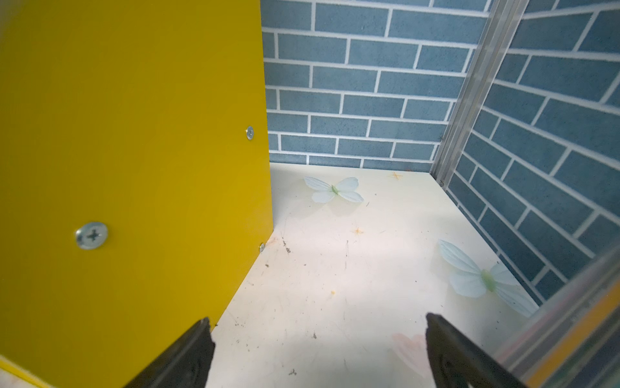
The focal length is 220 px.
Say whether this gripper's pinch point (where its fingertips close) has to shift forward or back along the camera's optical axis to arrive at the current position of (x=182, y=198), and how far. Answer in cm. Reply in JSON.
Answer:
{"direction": "forward", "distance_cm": 4.0}

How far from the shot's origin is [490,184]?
386 millimetres

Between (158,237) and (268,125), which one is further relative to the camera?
(268,125)

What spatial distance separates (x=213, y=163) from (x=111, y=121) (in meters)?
0.067

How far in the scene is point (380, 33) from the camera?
36.0 cm

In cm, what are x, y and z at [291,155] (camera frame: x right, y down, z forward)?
(-4.9, -9.6, 48.8)

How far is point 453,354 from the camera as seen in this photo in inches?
2.91

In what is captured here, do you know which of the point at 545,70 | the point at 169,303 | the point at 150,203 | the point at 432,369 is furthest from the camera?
the point at 545,70

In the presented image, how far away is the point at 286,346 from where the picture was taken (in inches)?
7.58

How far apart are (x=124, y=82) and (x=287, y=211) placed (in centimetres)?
26.2

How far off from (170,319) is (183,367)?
0.266ft

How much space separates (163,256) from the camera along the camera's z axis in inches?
5.03

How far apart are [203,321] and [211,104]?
0.402 ft

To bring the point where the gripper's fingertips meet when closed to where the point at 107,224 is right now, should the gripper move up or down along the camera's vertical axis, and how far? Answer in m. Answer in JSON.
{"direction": "up", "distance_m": 0.041}

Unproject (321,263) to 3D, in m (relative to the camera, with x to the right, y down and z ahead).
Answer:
(0.010, 0.072, 0.269)

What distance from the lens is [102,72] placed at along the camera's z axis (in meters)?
0.086

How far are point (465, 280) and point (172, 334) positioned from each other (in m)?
0.303

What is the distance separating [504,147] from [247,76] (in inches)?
16.28

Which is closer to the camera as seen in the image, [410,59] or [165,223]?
[165,223]

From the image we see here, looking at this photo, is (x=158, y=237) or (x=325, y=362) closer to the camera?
(x=158, y=237)

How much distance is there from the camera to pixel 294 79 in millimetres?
407

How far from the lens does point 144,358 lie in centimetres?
12.3

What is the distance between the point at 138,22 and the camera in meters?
0.094

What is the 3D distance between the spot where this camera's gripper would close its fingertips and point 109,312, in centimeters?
9.5

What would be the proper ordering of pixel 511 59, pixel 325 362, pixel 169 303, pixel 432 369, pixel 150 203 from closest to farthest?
1. pixel 432 369
2. pixel 150 203
3. pixel 169 303
4. pixel 325 362
5. pixel 511 59

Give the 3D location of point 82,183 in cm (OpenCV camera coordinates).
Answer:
(-9.0, -0.6, 8.5)

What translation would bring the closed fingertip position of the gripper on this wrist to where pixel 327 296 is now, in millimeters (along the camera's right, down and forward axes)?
(15, 45, 139)
